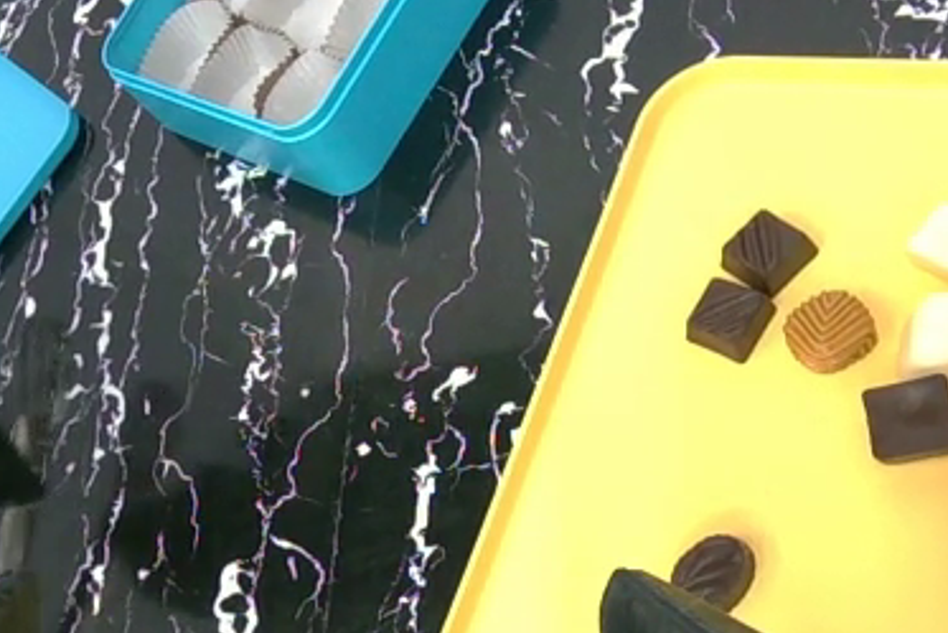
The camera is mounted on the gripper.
- Would pulling the yellow tray at (659, 443) to the left bring it closer to the centre of the photo?
a) no
b) yes
- b
- If this photo were printed on thin paper, held up to a light and viewed from the back, on which side would the yellow tray at (659, 443) be: left or right?
a) left
b) right
- a
